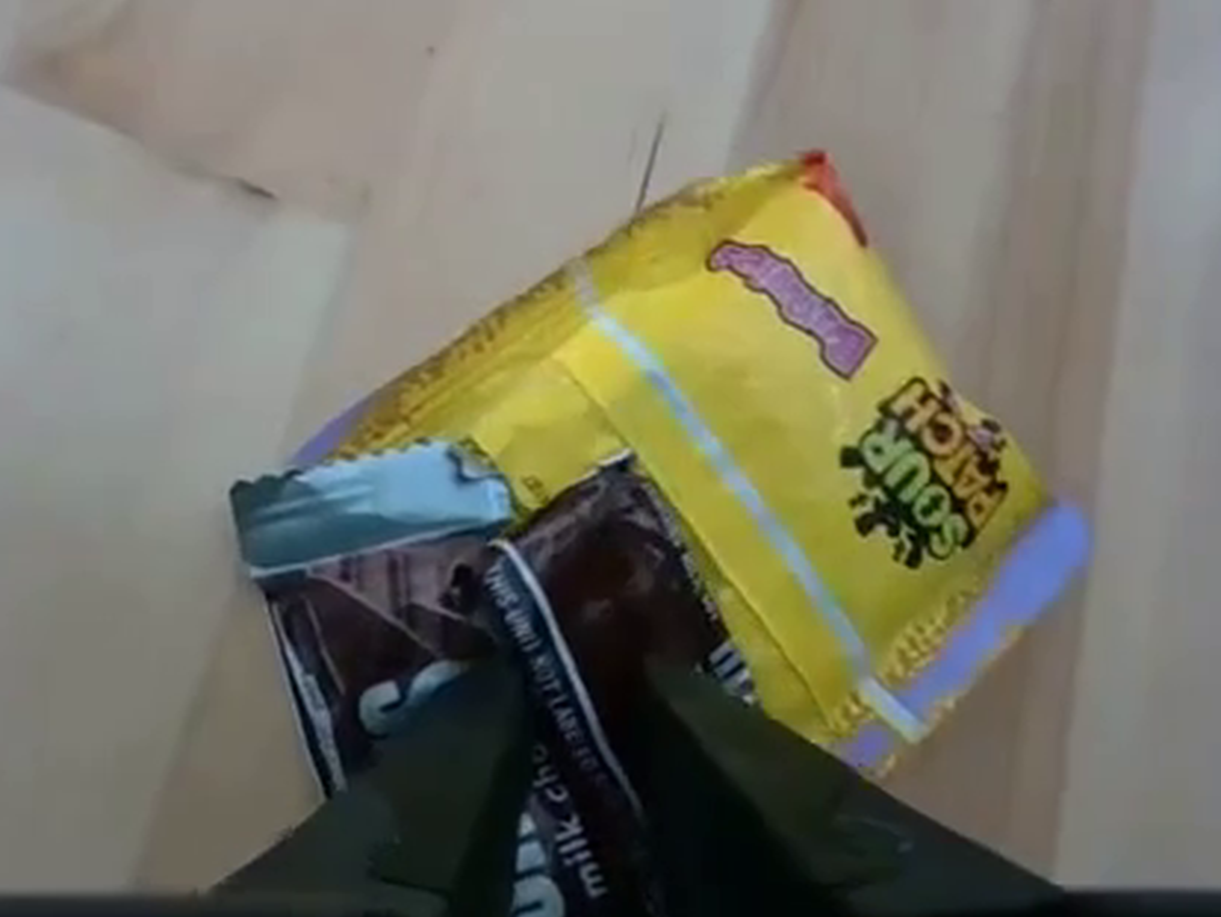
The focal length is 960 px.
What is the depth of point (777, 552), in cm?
9.8
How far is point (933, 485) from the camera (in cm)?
10.3
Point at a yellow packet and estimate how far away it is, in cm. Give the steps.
Position in the image: (712, 352)
Endpoints: (557, 272), (899, 752)
Size in the image = sqrt((899 - 557)**2 + (752 - 272)**2) = 589 px
Actual size ~ 6.2 cm
Distance = focal length * actual size / size in the image = 960 * 6.2 / 589 = 10.1 cm
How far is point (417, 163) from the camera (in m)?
0.102
